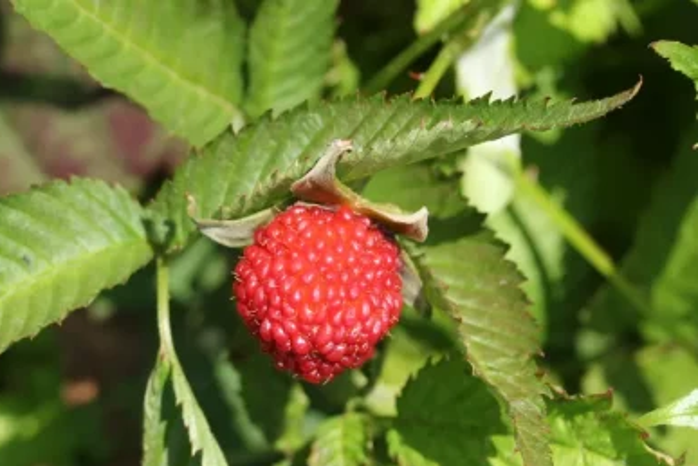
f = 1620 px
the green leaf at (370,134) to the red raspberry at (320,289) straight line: 2 cm
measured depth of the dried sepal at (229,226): 21 cm
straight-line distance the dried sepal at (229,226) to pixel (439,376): 4 cm
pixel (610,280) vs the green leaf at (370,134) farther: pixel (610,280)
